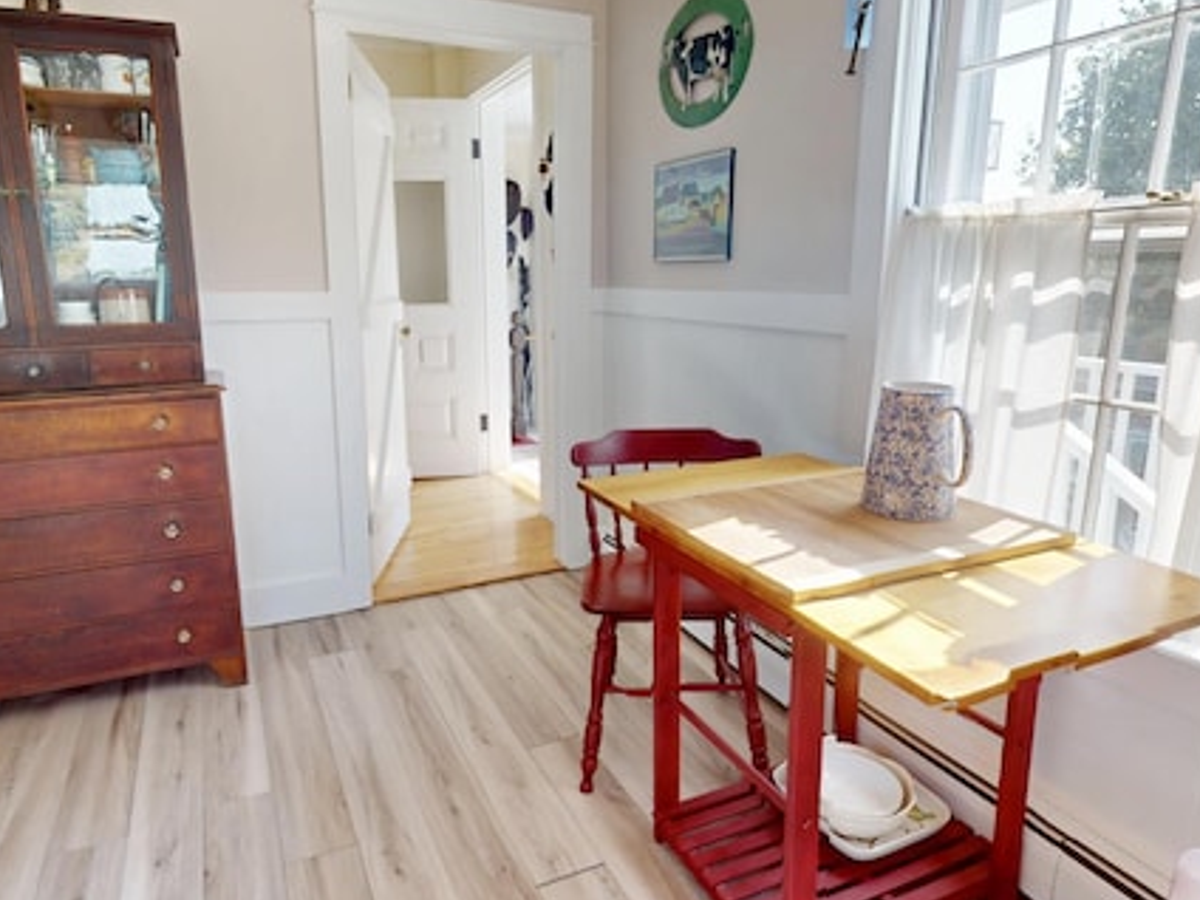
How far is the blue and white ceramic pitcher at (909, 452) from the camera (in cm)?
133.6
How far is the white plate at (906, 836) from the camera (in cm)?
155.0
